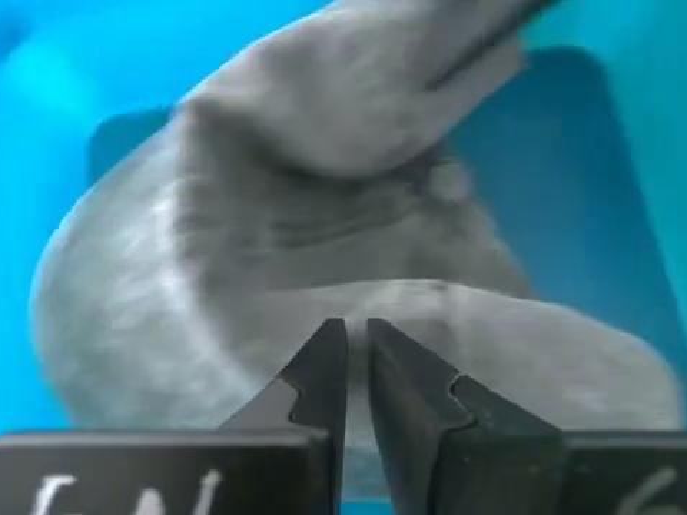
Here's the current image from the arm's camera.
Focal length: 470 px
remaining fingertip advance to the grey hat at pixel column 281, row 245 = 6 centimeters
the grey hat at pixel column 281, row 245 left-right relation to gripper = Left
